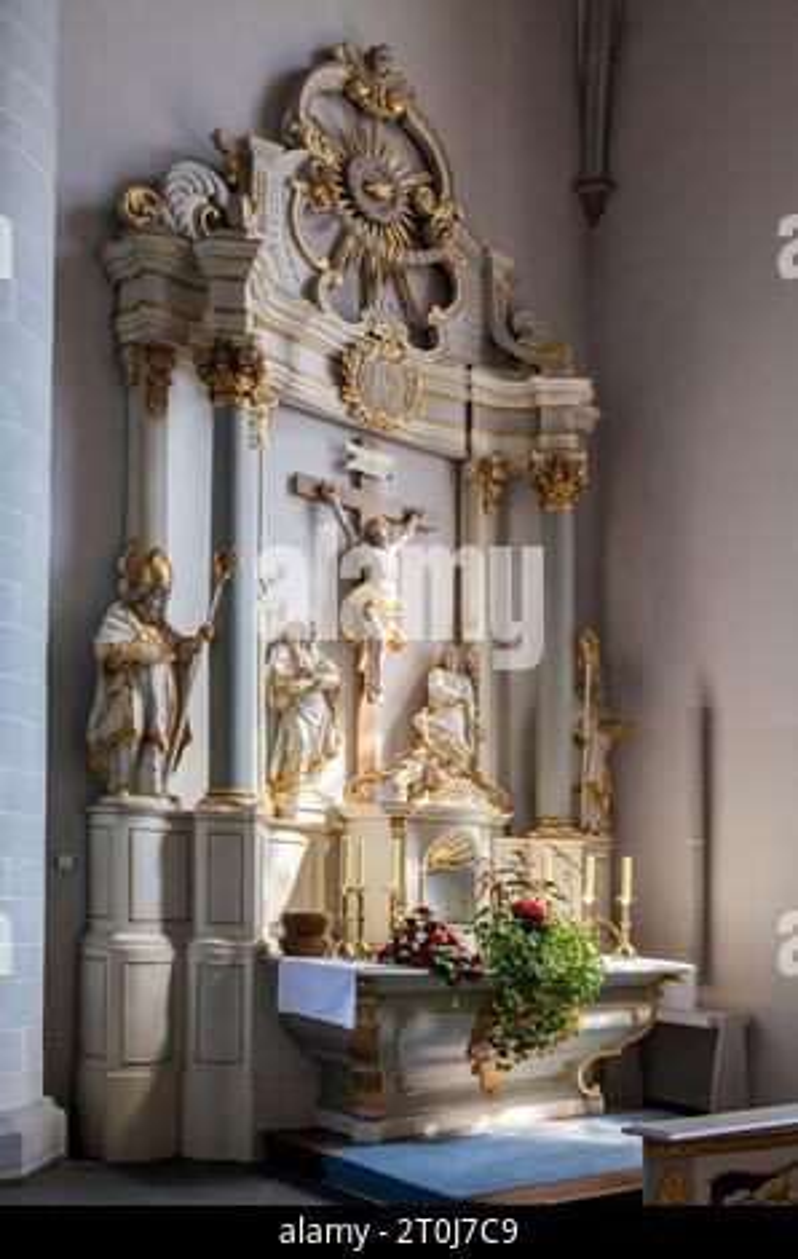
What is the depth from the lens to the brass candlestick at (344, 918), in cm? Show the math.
Opposite edges: (345, 886), (345, 959)
Physical span parallel to the image plane ≈ 38.2 cm
Span in the image = 959 − 886 = 73 px
Focal length ≈ 1730 px
Distance = focal length × physical span / span in the image = 1730 × 38.2 / 73 = 905.3 cm
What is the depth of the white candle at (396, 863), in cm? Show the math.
Opposite edges: (396, 834), (395, 893)
Physical span parallel to the image plane ≈ 31.3 cm
Span in the image = √((396 − 395)² + (893 − 834)²) = 59 px
Distance = focal length × physical span / span in the image = 1730 × 31.3 / 59 = 917.8 cm
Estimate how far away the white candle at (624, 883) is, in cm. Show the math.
Opposite edges: (625, 856), (625, 905)
Physical span parallel to the image plane ≈ 27.6 cm
Span in the image = 905 − 856 = 49 px
Distance = focal length × physical span / span in the image = 1730 × 27.6 / 49 = 974.4 cm
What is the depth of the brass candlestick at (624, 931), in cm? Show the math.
Opposite edges: (629, 900), (625, 959)
Physical span parallel to the image plane ≈ 33.1 cm
Span in the image = √((629 − 625)² + (959 − 900)²) = 59 px
Distance = focal length × physical span / span in the image = 1730 × 33.1 / 59 = 970.6 cm
